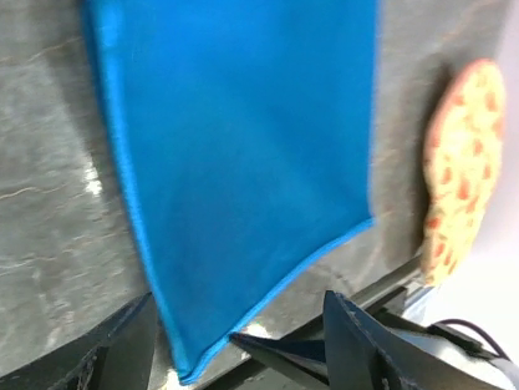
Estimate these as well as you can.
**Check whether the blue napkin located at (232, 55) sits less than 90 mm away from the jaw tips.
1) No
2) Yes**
1

